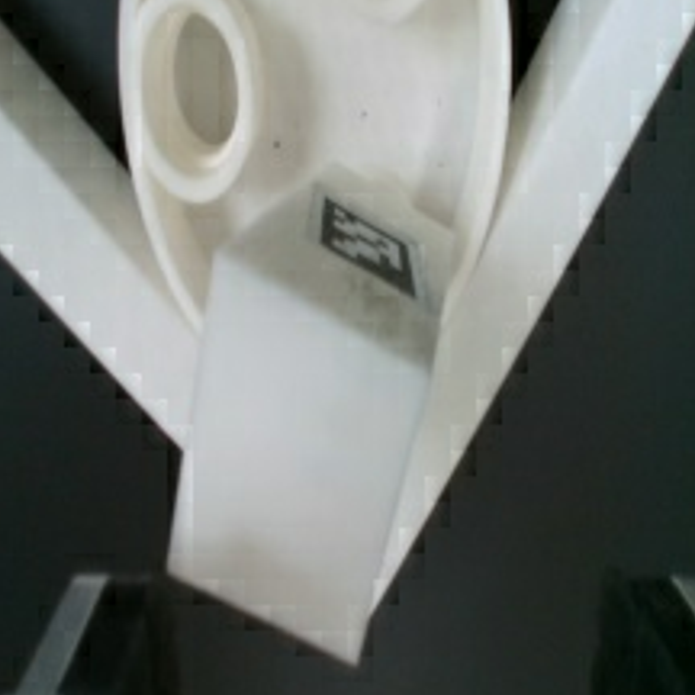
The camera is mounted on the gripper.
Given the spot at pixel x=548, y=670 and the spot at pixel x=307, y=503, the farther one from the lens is the spot at pixel x=548, y=670.
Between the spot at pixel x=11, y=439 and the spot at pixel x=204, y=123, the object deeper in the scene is the spot at pixel x=11, y=439.
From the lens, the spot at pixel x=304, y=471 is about 8.4 centimetres away.
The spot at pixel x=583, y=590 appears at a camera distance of 20.4 centimetres.
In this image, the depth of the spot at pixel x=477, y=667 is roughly 21.1 centimetres.
